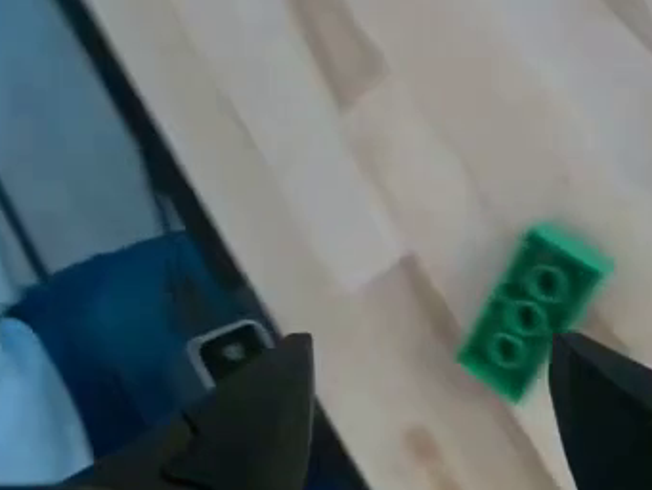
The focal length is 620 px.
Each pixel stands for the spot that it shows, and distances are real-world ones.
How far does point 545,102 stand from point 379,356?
0.14m

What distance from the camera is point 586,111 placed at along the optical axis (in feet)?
0.72

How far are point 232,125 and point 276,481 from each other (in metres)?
0.26

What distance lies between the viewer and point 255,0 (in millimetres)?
298

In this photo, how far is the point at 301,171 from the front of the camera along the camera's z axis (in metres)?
0.30

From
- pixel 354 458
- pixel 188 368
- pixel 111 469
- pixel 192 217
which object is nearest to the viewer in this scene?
pixel 111 469

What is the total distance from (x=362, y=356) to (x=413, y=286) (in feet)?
0.16

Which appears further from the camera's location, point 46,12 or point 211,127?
point 46,12

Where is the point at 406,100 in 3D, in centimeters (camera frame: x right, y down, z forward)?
(3.4, -6.1, 26.1)

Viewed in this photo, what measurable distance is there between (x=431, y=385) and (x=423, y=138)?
4.35 inches

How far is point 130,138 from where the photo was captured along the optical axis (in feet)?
1.20

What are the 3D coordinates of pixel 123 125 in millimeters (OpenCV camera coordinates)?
(-115, -69, 368)

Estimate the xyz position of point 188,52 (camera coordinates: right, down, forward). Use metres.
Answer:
(-0.070, -0.099, 0.329)

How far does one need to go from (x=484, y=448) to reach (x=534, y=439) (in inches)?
0.96

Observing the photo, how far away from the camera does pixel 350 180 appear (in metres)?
0.28

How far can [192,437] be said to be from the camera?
0.231 ft

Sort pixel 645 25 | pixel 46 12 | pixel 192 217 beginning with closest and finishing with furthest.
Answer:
pixel 645 25, pixel 192 217, pixel 46 12

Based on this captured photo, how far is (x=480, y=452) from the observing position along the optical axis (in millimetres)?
271

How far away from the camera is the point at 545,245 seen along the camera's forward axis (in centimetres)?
21.7

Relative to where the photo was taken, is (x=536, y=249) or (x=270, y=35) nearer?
(x=536, y=249)

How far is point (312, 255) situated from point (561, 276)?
0.13m

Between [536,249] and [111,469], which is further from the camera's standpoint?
[536,249]

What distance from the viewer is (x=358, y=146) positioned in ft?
0.91
